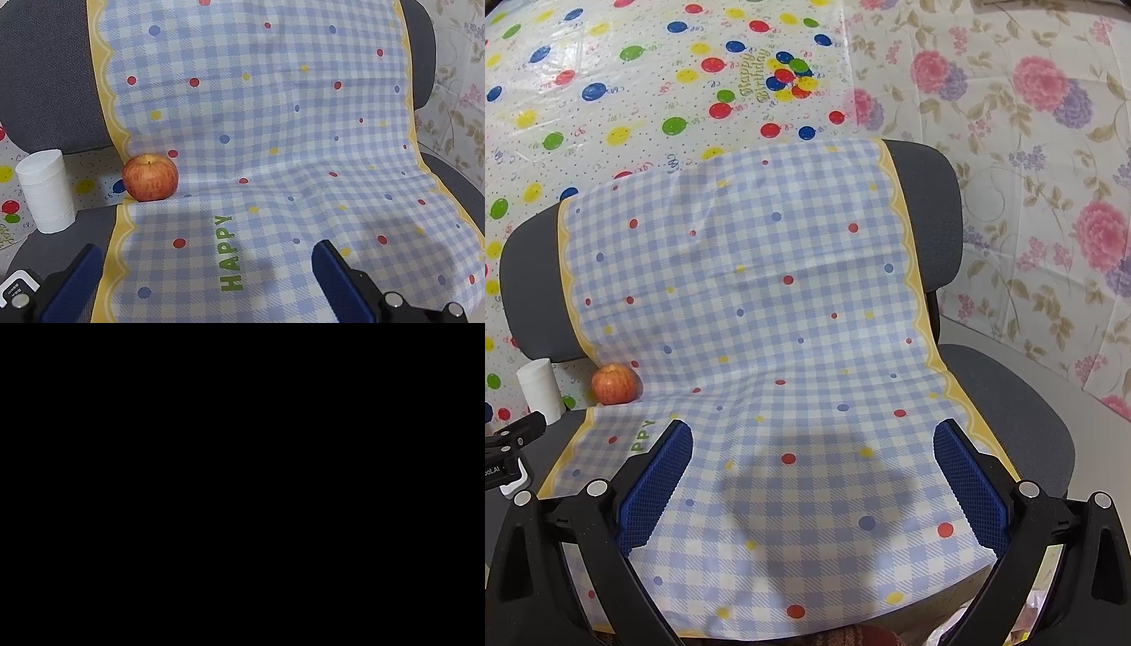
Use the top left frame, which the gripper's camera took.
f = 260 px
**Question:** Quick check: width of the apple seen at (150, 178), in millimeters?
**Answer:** 81 mm

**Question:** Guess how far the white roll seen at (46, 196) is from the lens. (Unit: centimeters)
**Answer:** 30.1 cm

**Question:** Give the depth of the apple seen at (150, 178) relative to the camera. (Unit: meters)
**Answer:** 0.350 m

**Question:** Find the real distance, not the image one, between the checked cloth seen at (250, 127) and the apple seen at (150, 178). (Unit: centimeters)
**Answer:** 16.3 cm

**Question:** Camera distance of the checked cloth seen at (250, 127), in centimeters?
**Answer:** 37.8 cm

